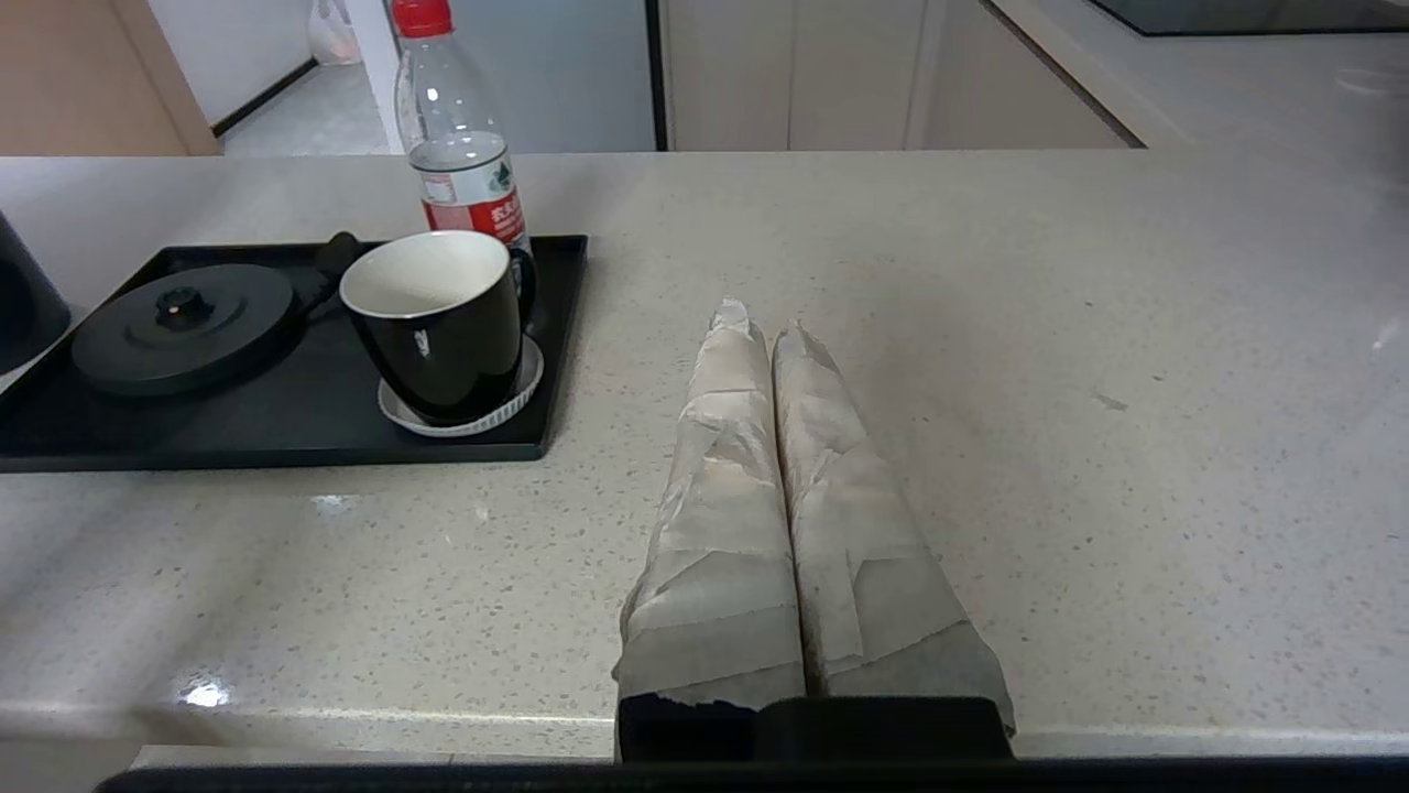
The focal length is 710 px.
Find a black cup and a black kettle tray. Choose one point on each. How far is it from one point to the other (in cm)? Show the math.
Black cup: pixel (462, 370), depth ≈ 39.8 cm
Black kettle tray: pixel (291, 416), depth ≈ 43.7 cm
Offset across the image ≈ 12.4 cm
Depth offset = 43.7 - 39.8 = 3.9 cm
Straight-line distance = √(offset across the image² + depth offset²) = √(12.4² + 3.9²) = 13.0 cm
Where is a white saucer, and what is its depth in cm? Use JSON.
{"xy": [403, 416], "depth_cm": 42.8}
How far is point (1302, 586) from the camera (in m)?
0.353
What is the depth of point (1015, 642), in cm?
33.3
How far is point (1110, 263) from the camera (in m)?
0.559
